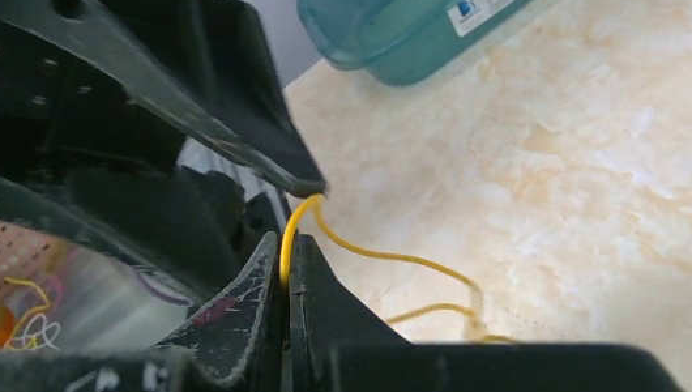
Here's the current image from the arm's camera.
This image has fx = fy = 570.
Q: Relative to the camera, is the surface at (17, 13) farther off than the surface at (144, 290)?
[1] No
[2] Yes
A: [1] No
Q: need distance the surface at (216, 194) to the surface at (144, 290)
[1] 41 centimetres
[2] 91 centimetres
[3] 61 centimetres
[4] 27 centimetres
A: [4] 27 centimetres
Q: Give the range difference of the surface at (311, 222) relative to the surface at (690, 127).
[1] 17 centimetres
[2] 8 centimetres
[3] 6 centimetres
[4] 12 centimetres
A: [1] 17 centimetres
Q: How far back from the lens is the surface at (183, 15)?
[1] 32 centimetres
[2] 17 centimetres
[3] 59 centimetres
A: [2] 17 centimetres
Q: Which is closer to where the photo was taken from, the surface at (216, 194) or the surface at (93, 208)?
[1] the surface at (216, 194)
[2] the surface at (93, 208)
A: [2] the surface at (93, 208)
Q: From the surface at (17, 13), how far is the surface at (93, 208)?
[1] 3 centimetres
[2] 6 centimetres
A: [2] 6 centimetres
